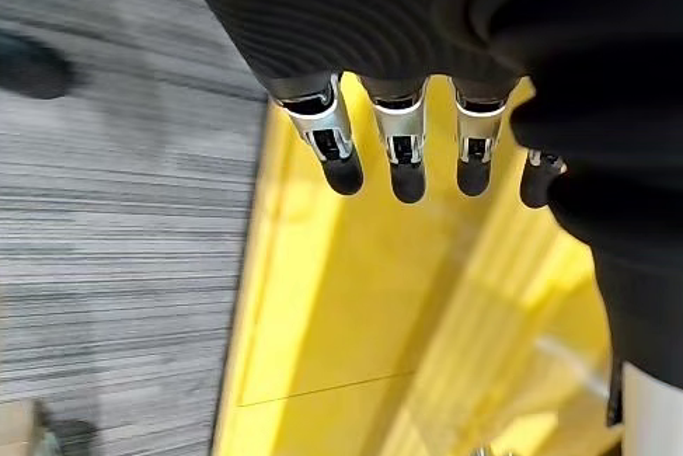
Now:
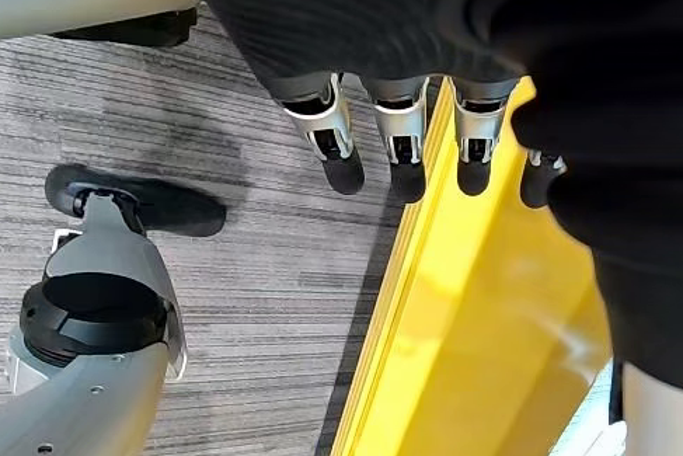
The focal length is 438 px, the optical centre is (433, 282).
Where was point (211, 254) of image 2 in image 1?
[61, 124]
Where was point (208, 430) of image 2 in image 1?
[90, 339]
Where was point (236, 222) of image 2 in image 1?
[88, 84]
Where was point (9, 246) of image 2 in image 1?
out of view
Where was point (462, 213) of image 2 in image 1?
hidden
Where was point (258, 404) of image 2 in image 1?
[148, 310]
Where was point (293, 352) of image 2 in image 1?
[181, 250]
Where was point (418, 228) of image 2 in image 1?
hidden
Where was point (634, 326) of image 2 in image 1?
on the gripper
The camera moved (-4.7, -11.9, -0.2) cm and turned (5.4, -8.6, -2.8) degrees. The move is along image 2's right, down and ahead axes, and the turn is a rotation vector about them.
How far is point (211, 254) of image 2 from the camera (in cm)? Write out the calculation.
Match in image 1: (61, 124)
Lens distortion: small
With the camera's turn undone = (61, 124) rotated by (-5.4, 8.6, 2.8) degrees = (176, 169)
Parallax in y = 169 - 254 = -85 px
Pixels from centre = 169 - 282 = -113 px
Depth = (focal length × move down - pixels from centre × move ahead) / parallax = (438 × (-11.9) - (-113) × (-0.2)) / (-85) = (-5212.2 - 22.6) / (-85) = -5234.8 / (-85) = 61.6 cm
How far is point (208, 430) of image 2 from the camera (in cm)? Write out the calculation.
Match in image 1: (90, 339)
Lens distortion: small
With the camera's turn undone = (90, 339) rotated by (-5.4, 8.6, 2.8) degrees = (179, 360)
Parallax in y = 360 - 430 = -70 px
Pixels from centre = 360 - 282 = 78 px
Depth = (focal length × move down - pixels from centre × move ahead) / parallax = (438 × (-11.9) - 78 × (-0.2)) / (-70) = (-5212.2 - (-15.6)) / (-70) = -5196.6 / (-70) = 74.2 cm
